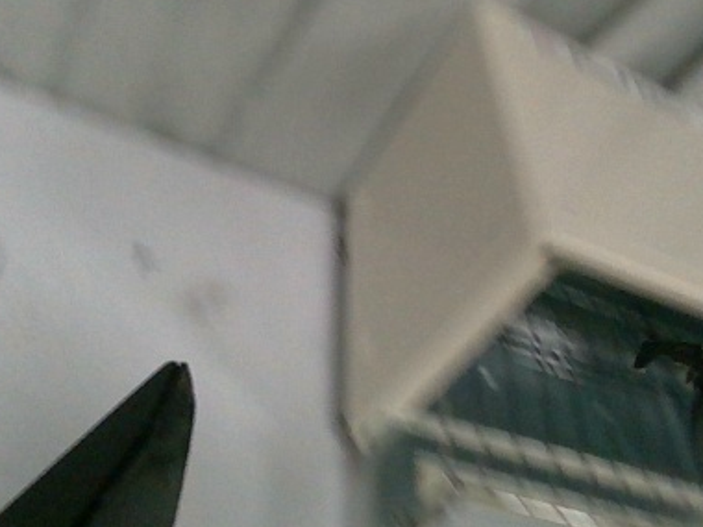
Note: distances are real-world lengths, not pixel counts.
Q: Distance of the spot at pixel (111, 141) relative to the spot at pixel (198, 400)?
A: 0.197 m
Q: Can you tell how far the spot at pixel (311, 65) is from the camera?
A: 0.461 m
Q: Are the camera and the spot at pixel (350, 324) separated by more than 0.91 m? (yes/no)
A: no
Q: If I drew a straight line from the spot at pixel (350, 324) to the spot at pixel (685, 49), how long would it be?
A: 0.268 m
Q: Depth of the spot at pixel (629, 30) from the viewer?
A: 0.433 m
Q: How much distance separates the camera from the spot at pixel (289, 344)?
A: 0.458 m
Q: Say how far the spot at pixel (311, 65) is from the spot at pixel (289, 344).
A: 0.175 m
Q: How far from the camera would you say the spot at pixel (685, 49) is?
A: 0.445 m
